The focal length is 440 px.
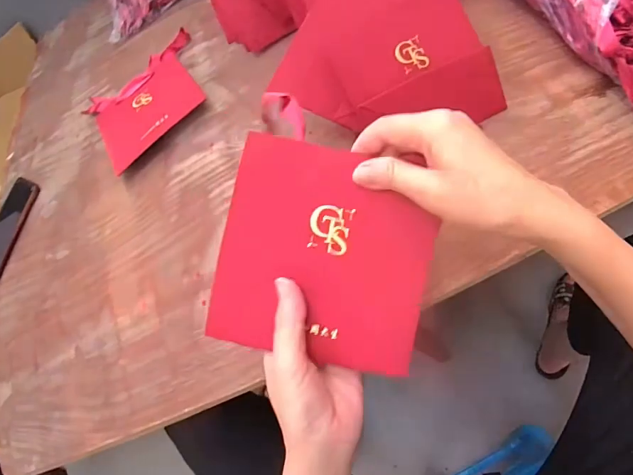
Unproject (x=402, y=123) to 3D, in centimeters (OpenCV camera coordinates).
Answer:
(5.0, -6.9, 25.5)

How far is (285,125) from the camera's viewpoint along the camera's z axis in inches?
11.64

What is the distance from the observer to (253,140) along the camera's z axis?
0.959 ft

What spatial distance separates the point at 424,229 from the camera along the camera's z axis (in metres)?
0.286

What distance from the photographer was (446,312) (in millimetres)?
804

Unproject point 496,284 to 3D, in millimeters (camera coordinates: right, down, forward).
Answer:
(336, 91, 774)

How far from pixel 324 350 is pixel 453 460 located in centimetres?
61.6

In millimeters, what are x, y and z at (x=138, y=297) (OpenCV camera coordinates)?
(-183, 57, 414)

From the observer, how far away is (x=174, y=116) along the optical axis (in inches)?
19.21

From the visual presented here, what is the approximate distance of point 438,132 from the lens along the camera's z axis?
237 millimetres

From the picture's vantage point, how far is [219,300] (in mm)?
287

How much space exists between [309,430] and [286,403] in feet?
0.070

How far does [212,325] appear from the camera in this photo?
0.285 meters

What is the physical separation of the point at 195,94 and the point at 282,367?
0.361 metres

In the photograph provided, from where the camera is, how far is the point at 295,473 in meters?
0.265
